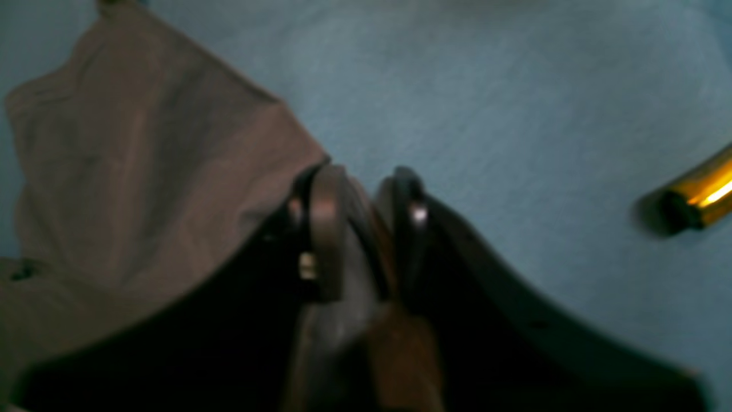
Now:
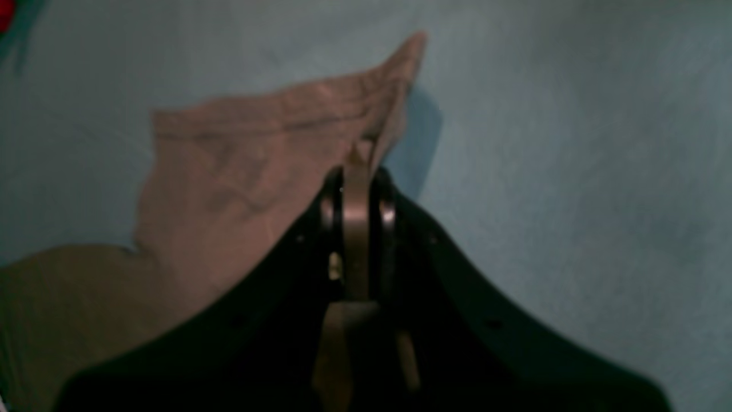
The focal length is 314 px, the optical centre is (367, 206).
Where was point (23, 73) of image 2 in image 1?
out of view
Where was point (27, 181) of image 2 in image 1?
out of view
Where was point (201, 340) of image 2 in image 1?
on the gripper
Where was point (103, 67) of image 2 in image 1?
out of view
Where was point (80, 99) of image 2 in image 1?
out of view
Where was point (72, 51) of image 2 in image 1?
out of view
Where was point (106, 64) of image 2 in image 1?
out of view
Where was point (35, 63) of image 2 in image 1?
out of view
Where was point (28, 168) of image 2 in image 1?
out of view
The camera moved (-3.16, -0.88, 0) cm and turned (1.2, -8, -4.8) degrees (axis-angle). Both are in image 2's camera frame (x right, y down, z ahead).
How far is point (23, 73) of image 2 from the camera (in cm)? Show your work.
In image 1: out of view, so can't triangulate
Depth by eye ≈ 26.0 cm
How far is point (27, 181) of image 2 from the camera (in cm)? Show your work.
In image 1: out of view, so can't triangulate
Depth by eye ≈ 26.1 cm
